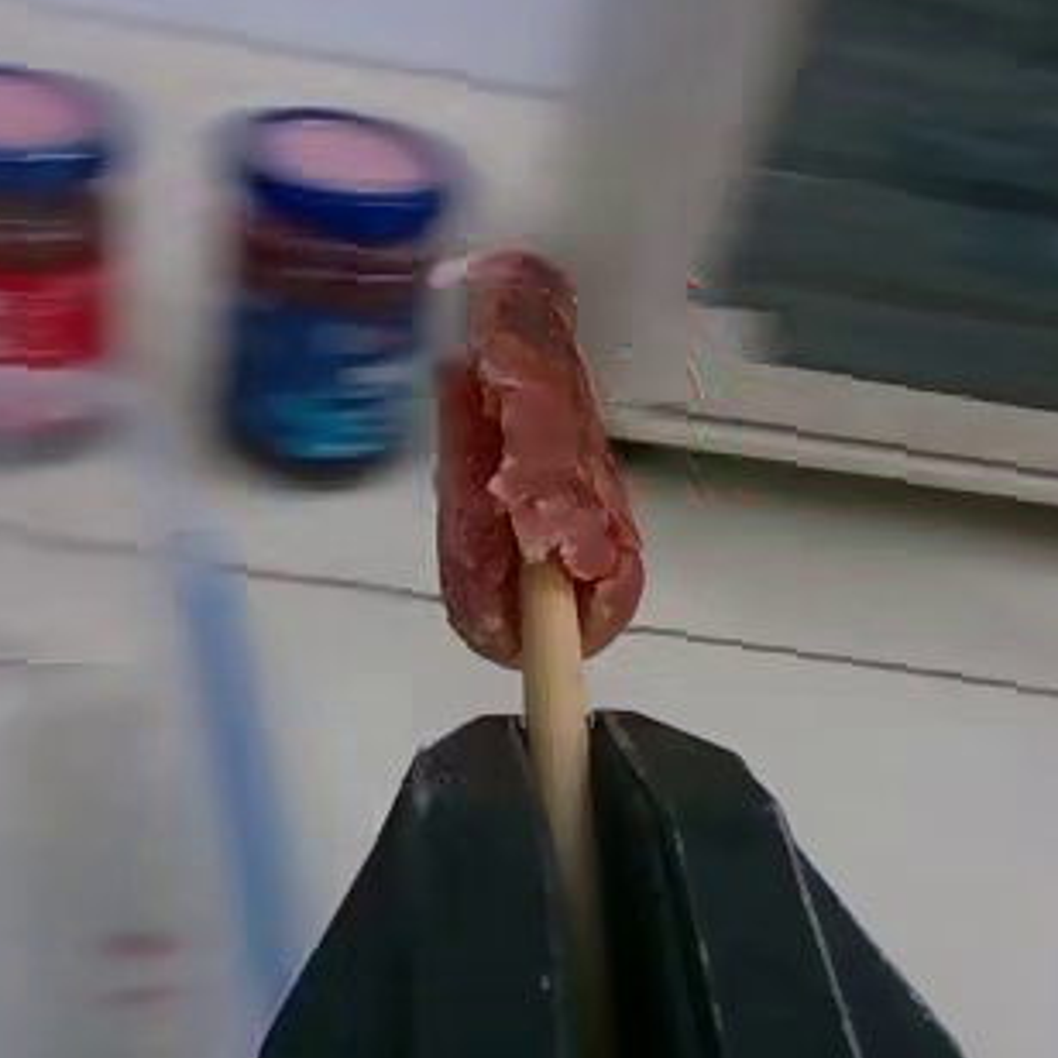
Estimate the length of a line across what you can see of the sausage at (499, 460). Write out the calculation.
Physical size ≈ 1.7 cm
Opposite edges: (437, 472), (606, 442)
Size in the image = √((606 - 437)² + (472 - 442)²) = 172 px
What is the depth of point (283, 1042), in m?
0.07
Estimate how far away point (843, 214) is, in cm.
32.0
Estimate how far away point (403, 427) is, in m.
0.35
